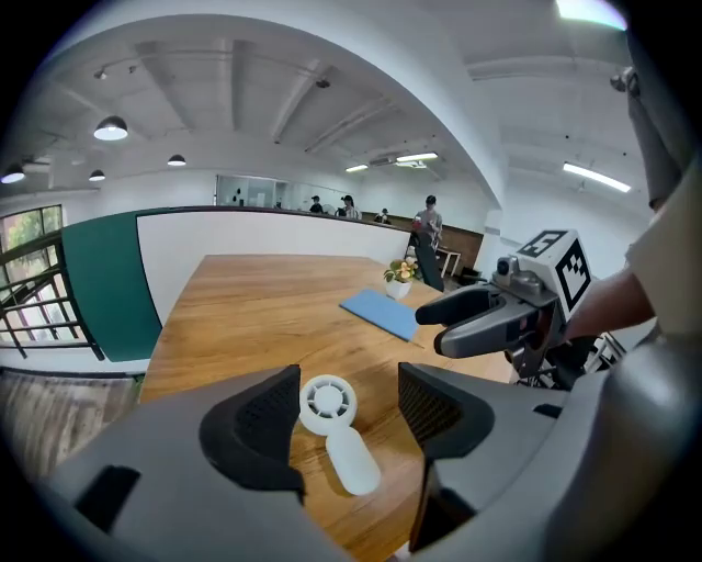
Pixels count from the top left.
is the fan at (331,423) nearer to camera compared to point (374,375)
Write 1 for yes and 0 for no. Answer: 1
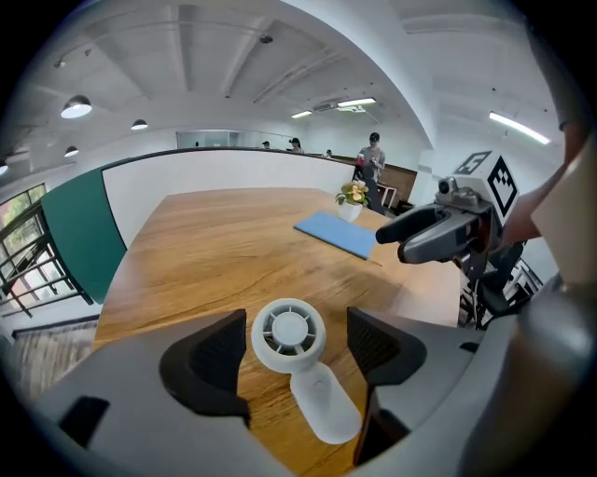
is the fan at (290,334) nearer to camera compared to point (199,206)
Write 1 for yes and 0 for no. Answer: 1
